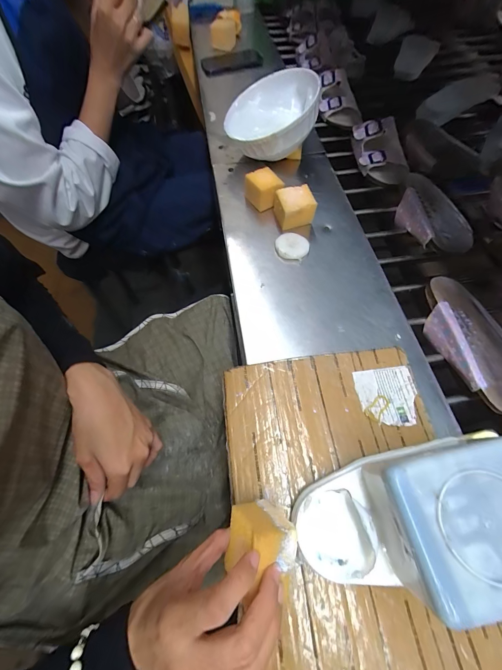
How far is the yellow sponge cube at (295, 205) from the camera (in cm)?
47.3
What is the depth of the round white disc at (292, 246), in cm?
45.6
